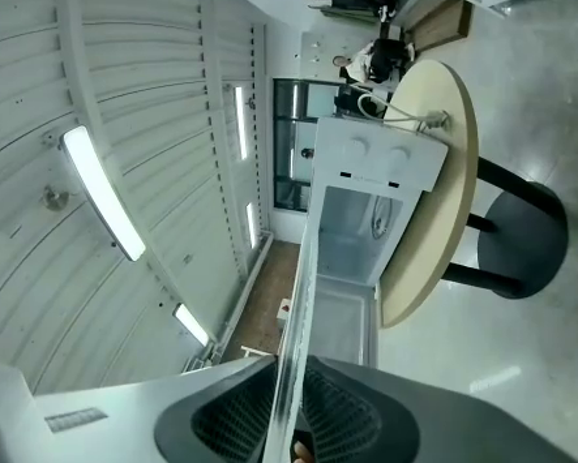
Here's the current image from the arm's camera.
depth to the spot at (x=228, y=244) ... 169.3in.
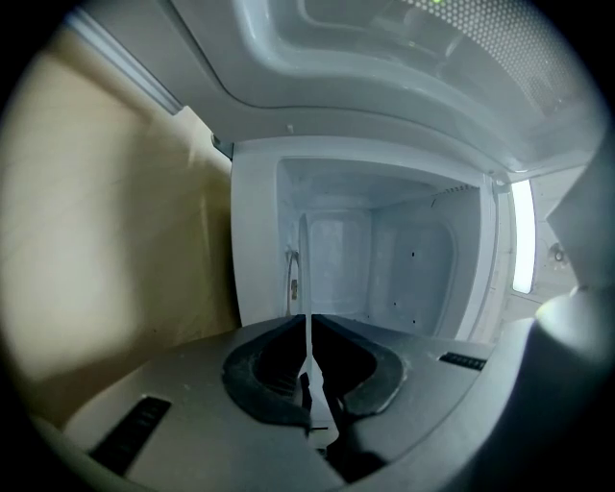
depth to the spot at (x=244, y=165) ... 4.0in.
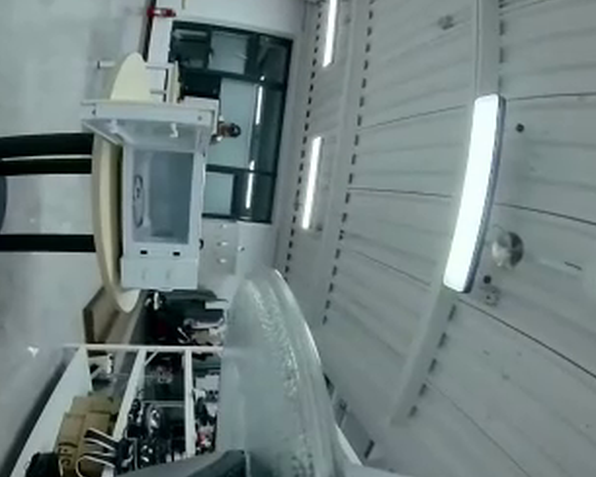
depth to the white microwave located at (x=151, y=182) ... 32.5in.
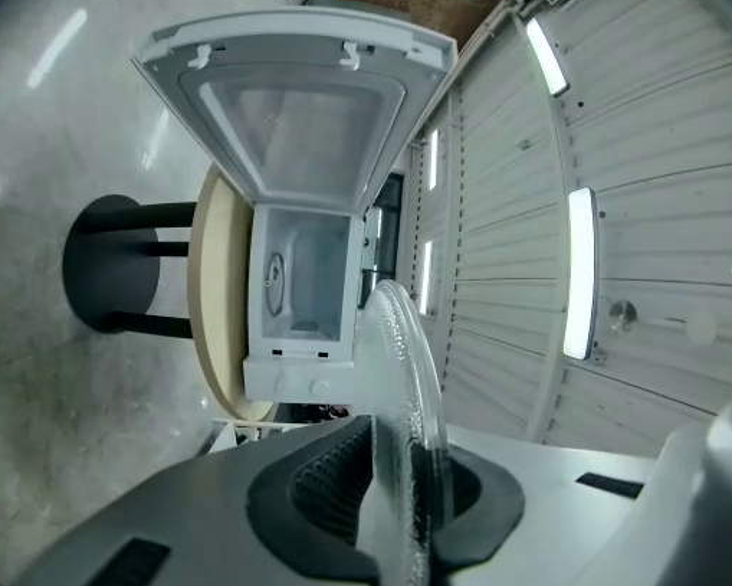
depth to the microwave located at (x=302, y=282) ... 18.3in.
